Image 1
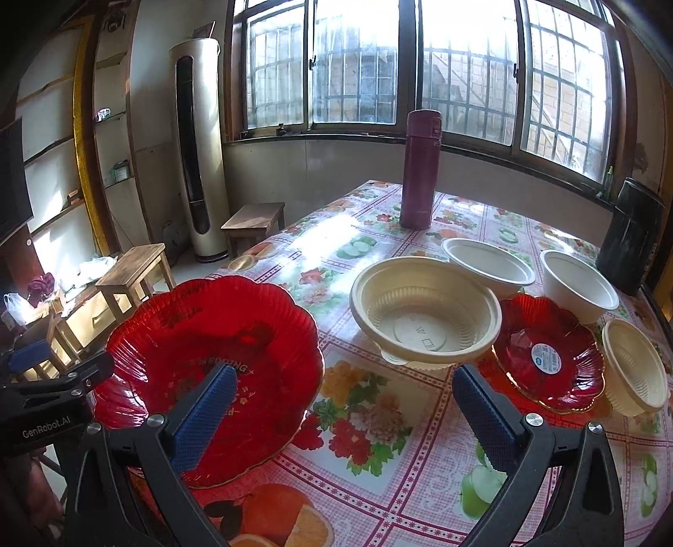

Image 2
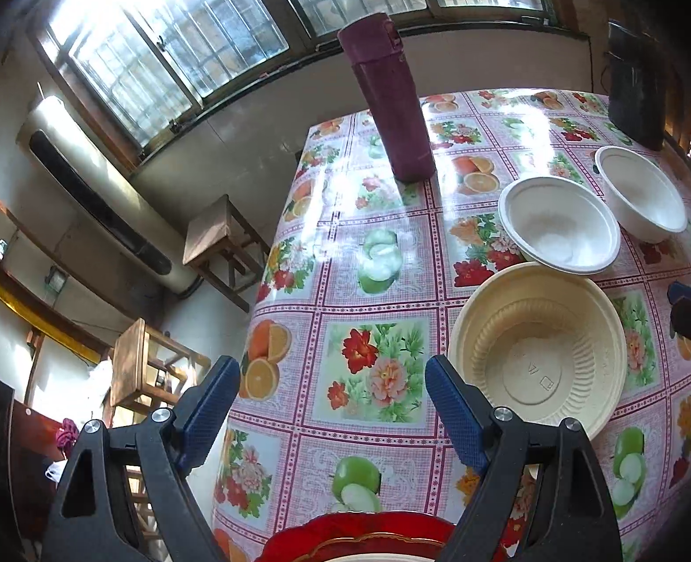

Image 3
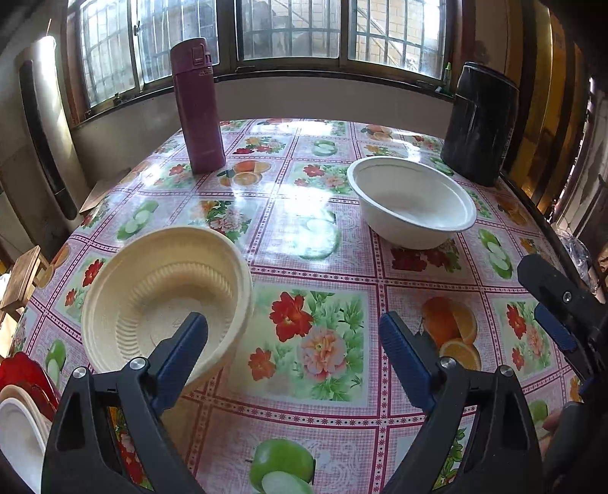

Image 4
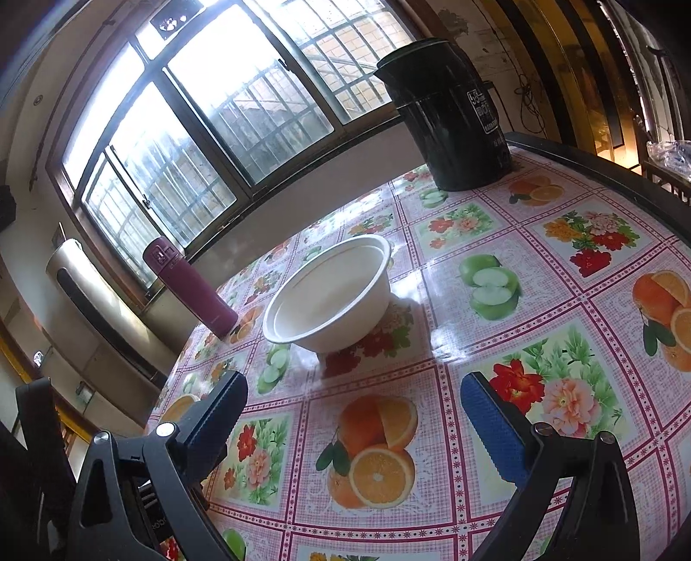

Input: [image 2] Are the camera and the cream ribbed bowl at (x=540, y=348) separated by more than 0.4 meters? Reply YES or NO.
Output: NO.
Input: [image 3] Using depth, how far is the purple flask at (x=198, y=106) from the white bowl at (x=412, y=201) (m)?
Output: 0.332 meters.
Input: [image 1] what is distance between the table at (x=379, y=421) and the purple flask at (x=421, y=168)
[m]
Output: 0.400 meters.
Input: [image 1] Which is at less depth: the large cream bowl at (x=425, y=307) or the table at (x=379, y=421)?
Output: The table.
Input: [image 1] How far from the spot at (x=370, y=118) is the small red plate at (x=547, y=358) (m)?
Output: 1.582 meters.
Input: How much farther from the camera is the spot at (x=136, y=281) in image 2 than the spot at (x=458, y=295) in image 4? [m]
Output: 1.325 meters.
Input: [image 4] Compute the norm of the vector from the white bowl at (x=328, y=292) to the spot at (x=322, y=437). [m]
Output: 0.171 meters.
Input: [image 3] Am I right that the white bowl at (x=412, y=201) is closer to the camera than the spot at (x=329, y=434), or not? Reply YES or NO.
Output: NO.
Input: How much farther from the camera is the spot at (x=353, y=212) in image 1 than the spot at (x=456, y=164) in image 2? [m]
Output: 0.174 meters.
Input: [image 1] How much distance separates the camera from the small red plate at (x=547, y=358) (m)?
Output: 0.214 meters.
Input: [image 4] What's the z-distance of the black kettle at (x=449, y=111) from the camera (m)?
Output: 0.290 meters.
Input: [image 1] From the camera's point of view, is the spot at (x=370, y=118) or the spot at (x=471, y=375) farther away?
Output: The spot at (x=370, y=118).
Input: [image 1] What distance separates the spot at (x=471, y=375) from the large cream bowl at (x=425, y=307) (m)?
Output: 0.201 meters.
